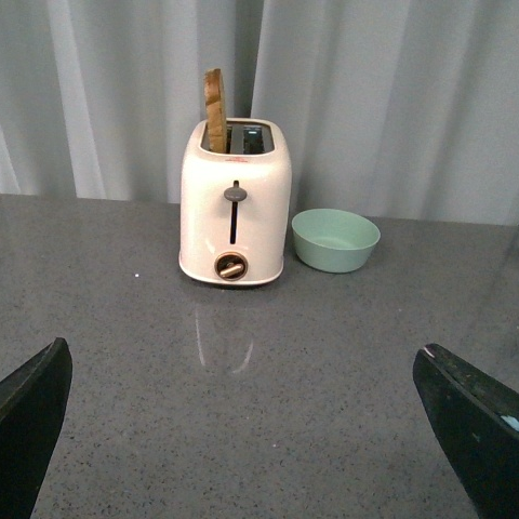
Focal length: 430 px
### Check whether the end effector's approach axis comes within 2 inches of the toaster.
no

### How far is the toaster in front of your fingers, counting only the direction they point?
13.8 inches

